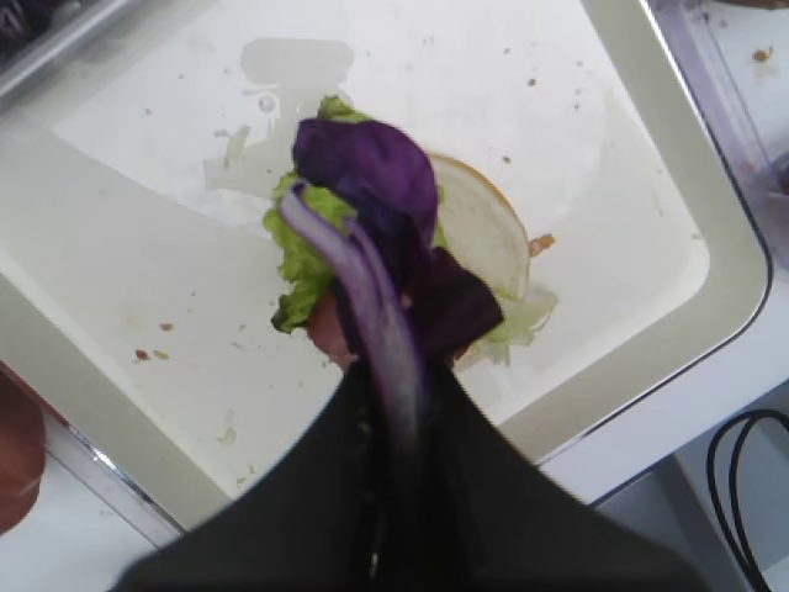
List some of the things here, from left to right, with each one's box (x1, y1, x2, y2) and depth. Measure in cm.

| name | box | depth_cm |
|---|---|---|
| white plastic tray | [0, 0, 720, 524] | 21.9 |
| white bread bun | [429, 154, 530, 300] | 22.8 |
| clear plastic container | [650, 0, 789, 268] | 23.4 |

